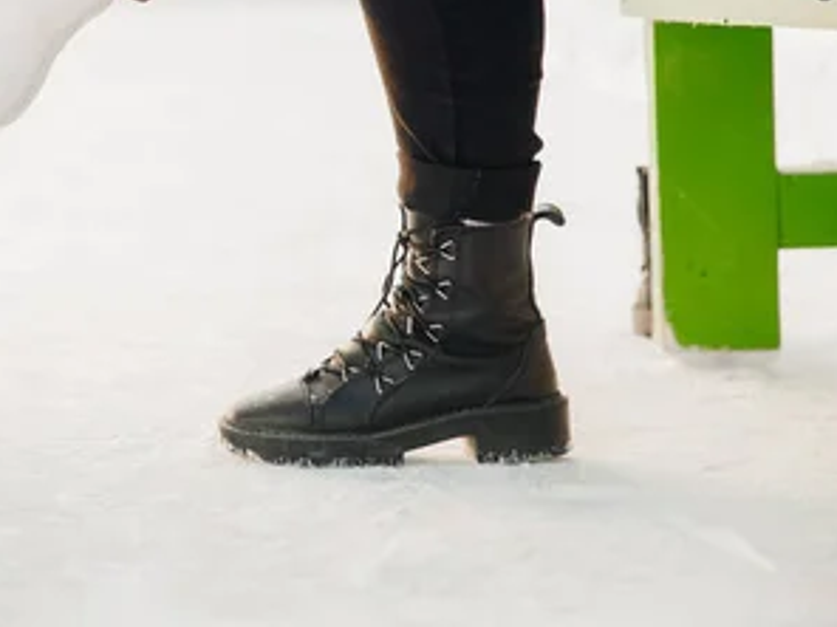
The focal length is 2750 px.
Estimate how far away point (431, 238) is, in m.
2.155
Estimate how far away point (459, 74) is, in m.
2.113
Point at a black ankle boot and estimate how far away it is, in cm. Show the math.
Position in the image: (428, 362)
Opposite edges: (255, 456), (564, 221)
Apparent size = sqrt((564 - 255)**2 + (456 - 221)**2) = 388 px
Real size ~ 30.5 cm
Depth = focal length * real size / apparent size = 2750 * 30.5 / 388 = 216.2 cm
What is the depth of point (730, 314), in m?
2.570
